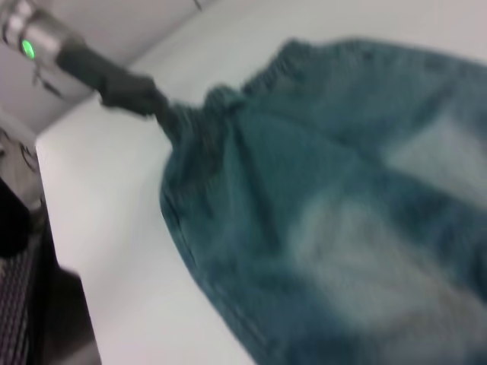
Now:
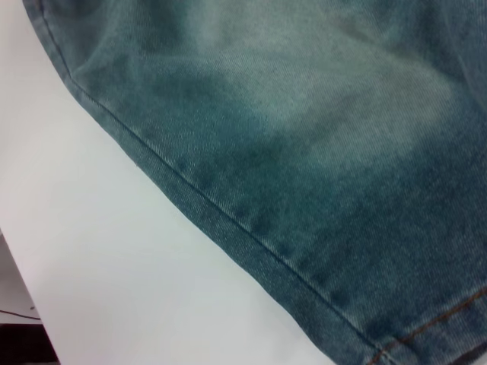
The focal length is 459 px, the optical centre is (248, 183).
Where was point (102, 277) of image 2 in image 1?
out of view
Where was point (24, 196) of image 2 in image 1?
[133, 344]
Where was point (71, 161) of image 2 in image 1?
[178, 320]
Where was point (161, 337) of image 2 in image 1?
out of view
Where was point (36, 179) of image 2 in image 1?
[145, 331]
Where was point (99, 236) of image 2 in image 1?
out of view
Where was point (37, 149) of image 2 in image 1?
[151, 305]
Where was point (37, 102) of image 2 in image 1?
[158, 266]
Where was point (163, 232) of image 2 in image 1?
out of view
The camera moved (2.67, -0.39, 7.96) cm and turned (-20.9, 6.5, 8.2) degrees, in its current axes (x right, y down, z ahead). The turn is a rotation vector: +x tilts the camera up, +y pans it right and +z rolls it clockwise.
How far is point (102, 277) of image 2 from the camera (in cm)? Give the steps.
Match in image 1: out of view, so can't triangulate
Depth by eye ~ 28.6 cm
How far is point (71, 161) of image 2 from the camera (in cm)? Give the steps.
Match in image 1: (178, 320)
Lens distortion: small
With the camera's turn undone = (178, 320) rotated by (20.9, -6.5, -8.2) degrees = (136, 162)
Shift in x = 136 - 71 = 65 px
Pixels from centre = 136 - 248 = -112 px
Depth = (focal length * move right - pixels from centre * move ahead) / shift = (459 * 2.67 - (-112) * 7.96) / 65 = (1225.53 - (-891.52)) / 65 = 2117.05 / 65 = 32.6 cm
